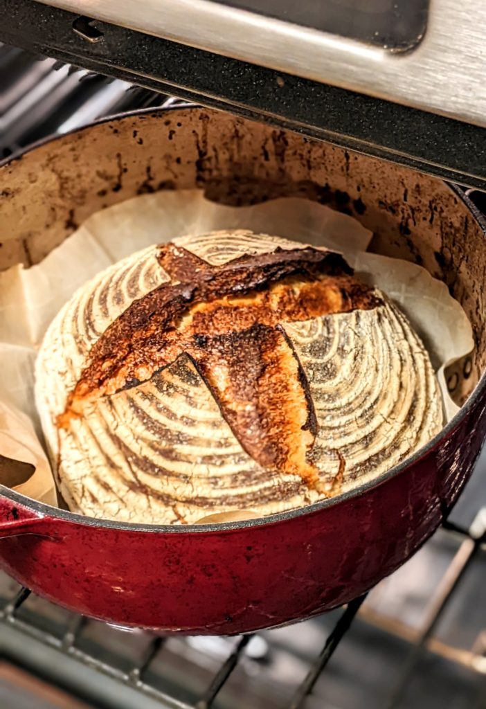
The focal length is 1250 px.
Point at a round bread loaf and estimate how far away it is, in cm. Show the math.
Position in the image: (228, 383)
Endpoints: (38, 401), (429, 363)
Size in the image = √((429 − 38)² + (401 − 363)²) = 393 px
Physical size ≈ 21.5 cm
Depth = focal length × physical size / size in the image = 1250 × 21.5 / 393 = 68.4 cm
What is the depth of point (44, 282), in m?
0.785
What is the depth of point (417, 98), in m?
0.462
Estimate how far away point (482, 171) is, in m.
0.473
